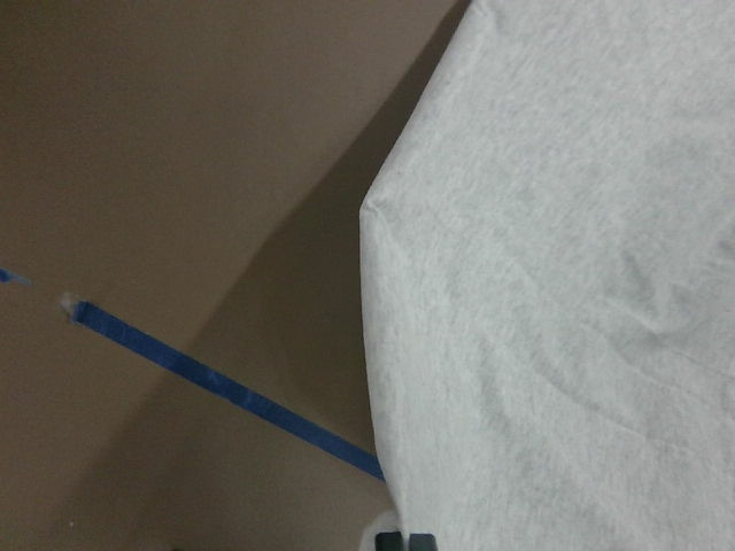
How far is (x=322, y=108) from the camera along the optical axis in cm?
26.5

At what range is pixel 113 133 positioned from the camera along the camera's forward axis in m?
0.238

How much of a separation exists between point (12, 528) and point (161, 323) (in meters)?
0.116

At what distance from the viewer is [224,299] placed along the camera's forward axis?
0.263m

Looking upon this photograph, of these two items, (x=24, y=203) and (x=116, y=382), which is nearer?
(x=24, y=203)

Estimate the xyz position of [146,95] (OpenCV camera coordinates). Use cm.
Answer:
(-10.0, -8.2, 24.0)

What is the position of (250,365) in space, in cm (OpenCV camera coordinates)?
(-5.9, 4.4, 27.1)

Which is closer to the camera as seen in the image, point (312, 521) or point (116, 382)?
point (116, 382)

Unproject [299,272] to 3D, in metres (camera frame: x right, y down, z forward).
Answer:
(-0.035, -0.003, 0.272)

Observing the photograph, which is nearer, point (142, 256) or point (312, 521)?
point (142, 256)

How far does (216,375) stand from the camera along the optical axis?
0.871 feet

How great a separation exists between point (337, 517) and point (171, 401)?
0.114 m

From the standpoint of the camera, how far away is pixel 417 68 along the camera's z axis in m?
0.277

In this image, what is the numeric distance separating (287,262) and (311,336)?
4.1 centimetres

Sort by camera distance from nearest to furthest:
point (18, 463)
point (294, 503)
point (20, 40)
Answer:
point (20, 40) → point (18, 463) → point (294, 503)

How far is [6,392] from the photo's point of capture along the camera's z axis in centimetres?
23.7

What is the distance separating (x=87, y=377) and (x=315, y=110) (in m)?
0.166

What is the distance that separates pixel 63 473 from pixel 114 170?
0.472 ft

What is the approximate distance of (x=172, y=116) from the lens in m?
0.245

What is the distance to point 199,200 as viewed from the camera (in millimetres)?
253

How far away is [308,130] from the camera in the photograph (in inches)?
10.42

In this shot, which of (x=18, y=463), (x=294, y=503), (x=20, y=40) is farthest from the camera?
(x=294, y=503)

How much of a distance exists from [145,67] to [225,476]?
0.202 meters
